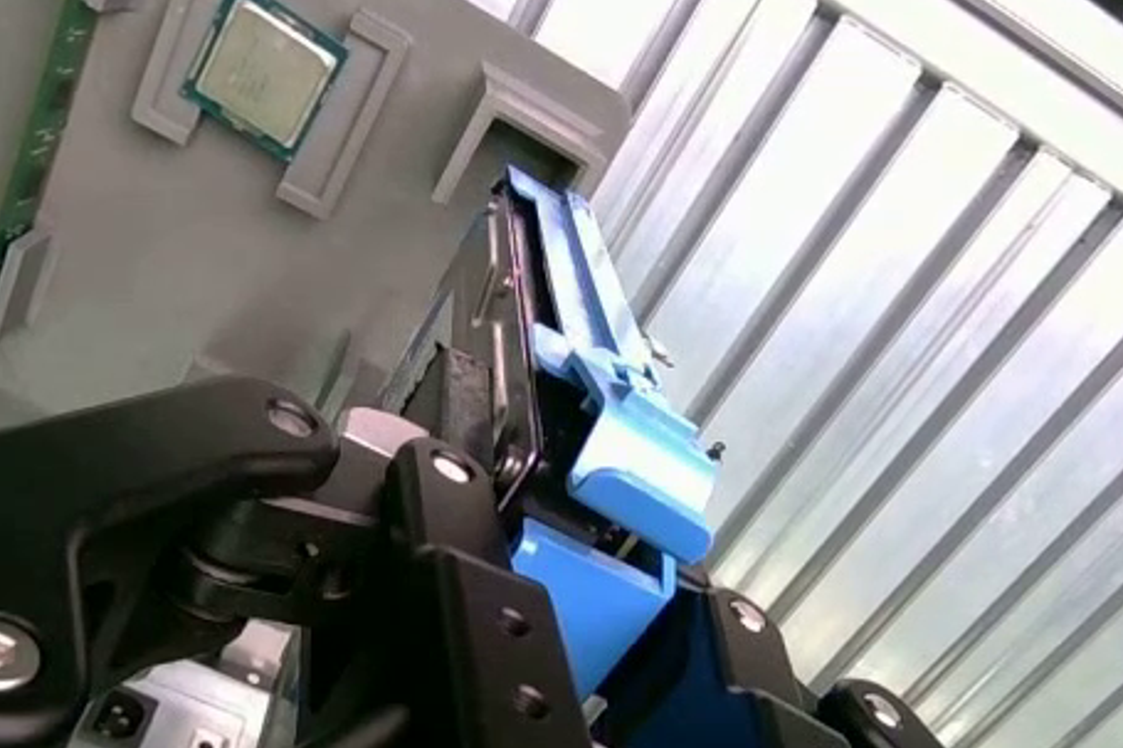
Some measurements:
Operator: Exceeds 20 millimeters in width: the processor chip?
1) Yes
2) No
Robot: 1)
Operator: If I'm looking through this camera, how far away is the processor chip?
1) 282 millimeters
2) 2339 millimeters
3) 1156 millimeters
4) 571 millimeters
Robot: 1)
